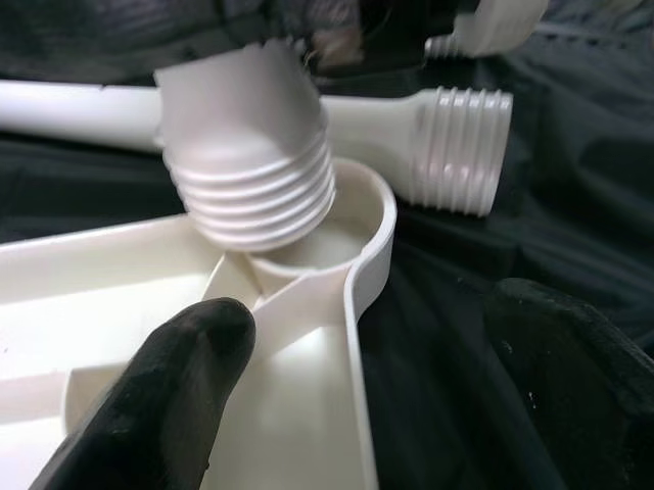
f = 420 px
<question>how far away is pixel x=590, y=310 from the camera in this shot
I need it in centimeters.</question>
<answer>~7.3cm</answer>
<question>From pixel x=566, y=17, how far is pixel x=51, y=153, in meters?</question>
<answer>~0.328m</answer>
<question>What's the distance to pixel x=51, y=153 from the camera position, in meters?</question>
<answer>~0.223m</answer>
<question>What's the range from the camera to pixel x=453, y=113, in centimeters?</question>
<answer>~14.7cm</answer>
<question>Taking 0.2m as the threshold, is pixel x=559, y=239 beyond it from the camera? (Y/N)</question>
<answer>N</answer>
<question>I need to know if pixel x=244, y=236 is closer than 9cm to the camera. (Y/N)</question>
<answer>N</answer>
